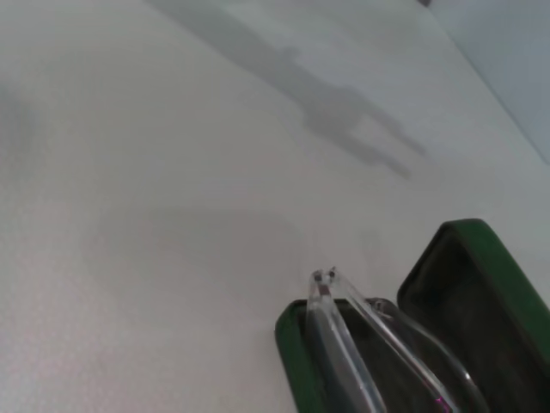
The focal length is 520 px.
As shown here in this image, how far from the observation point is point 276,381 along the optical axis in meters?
0.215

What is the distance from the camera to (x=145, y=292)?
0.214m

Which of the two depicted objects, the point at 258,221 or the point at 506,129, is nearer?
the point at 258,221

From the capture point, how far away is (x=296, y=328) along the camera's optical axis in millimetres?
217

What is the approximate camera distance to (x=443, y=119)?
0.472m

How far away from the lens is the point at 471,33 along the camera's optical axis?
62.7cm

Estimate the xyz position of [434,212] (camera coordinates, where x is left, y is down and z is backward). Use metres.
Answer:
(-0.105, 0.003, -0.356)

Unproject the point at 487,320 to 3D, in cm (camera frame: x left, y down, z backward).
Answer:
(-8.0, 4.3, -20.2)

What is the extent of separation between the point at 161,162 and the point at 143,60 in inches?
3.57

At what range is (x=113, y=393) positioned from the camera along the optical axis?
0.182 metres

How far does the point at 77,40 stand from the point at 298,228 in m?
0.171

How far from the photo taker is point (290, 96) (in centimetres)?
37.7

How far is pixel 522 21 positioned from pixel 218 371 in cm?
52.6

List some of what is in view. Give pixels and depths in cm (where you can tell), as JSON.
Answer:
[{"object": "glasses", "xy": [360, 344]}, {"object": "case", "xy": [481, 284], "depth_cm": 20.3}]

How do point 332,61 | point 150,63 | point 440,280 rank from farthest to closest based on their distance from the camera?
point 332,61 → point 150,63 → point 440,280

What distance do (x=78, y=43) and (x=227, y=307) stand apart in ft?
0.614

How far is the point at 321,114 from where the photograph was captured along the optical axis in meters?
0.380

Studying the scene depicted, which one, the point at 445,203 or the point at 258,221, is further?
the point at 445,203
